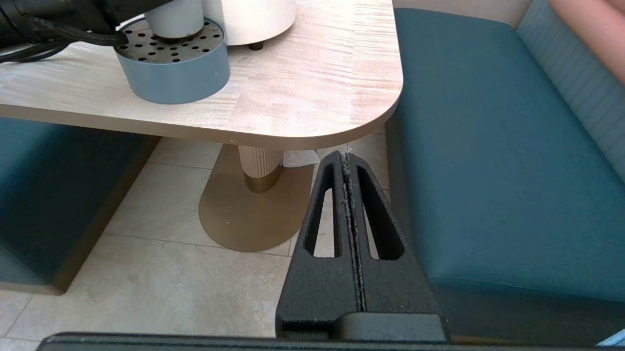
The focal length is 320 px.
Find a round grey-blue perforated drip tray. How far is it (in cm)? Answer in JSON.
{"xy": [177, 71], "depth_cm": 33.0}
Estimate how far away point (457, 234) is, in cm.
62.6
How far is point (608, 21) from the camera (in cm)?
80.4
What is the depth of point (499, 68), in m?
1.045
